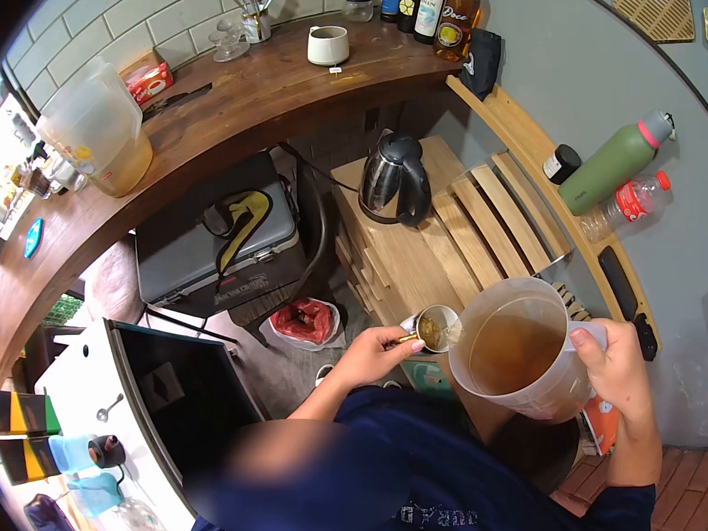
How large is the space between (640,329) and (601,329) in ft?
1.22

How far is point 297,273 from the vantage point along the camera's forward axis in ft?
3.42

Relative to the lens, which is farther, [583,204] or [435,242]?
[435,242]

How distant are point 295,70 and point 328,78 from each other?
0.08 metres

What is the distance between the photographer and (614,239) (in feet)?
1.26

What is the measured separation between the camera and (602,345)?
18.7 centimetres

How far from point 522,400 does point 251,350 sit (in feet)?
4.59

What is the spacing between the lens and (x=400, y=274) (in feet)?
2.30

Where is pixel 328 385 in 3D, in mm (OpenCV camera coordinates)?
(-37, 160, 356)

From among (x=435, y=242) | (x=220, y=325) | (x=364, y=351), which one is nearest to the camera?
(x=364, y=351)

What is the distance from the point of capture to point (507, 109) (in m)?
0.51

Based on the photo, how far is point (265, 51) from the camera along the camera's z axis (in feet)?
1.74

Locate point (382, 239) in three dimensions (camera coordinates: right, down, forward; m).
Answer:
(0.074, -0.067, 0.728)

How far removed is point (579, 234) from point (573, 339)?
13.79 inches

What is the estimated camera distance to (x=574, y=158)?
0.40 meters

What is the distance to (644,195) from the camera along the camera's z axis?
0.28 m

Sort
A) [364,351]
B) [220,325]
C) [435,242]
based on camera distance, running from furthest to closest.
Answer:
[220,325] → [435,242] → [364,351]

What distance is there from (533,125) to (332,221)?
2.916ft

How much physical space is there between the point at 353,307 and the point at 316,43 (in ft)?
4.02

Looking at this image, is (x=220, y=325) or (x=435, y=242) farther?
(x=220, y=325)

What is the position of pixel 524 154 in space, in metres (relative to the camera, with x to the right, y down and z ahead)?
(0.336, -0.231, 0.463)

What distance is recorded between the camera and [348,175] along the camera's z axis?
0.78m
